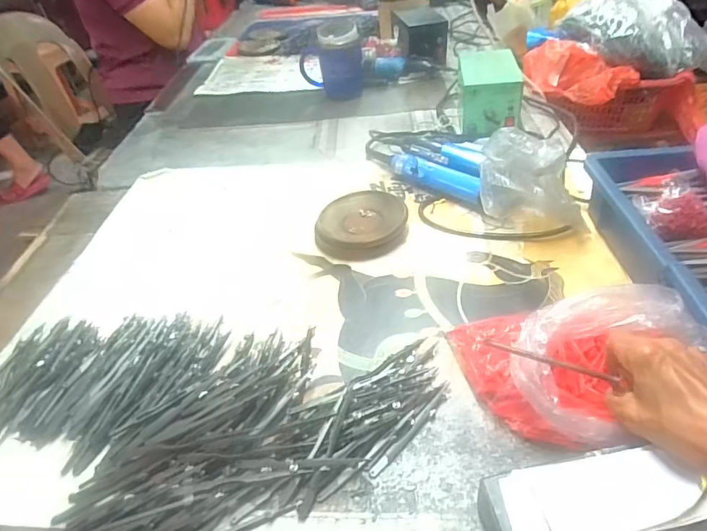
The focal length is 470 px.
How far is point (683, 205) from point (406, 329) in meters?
0.306

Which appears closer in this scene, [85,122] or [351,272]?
[351,272]

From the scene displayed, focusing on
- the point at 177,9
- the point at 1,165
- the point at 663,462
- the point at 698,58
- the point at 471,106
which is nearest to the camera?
the point at 663,462

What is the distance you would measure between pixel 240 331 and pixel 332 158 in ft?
1.302

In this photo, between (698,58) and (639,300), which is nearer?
(639,300)

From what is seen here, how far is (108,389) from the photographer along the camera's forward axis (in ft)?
1.466

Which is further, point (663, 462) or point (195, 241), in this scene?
point (195, 241)

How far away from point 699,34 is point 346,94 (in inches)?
26.87

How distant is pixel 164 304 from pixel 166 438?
199 millimetres

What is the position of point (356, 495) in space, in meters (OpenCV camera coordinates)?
(0.002, 0.178, 0.367)

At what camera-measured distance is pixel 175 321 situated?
52.2 cm

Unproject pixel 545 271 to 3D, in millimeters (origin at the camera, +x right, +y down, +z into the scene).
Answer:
(220, 7, 532)

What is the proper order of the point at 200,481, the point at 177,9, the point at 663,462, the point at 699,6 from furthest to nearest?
1. the point at 699,6
2. the point at 177,9
3. the point at 200,481
4. the point at 663,462

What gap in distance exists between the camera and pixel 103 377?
45.8cm

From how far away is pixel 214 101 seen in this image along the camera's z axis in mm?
1025

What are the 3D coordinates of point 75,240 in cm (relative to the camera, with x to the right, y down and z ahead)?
(-38.3, -3.5, 67.1)

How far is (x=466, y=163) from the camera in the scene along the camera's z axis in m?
0.660

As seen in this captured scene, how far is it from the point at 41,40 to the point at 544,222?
156.6cm

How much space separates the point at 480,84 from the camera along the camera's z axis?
2.371ft

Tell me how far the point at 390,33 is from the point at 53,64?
1.045 m

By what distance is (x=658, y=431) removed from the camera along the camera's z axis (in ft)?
0.975

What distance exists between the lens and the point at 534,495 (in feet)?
1.011

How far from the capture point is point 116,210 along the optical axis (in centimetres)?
71.2
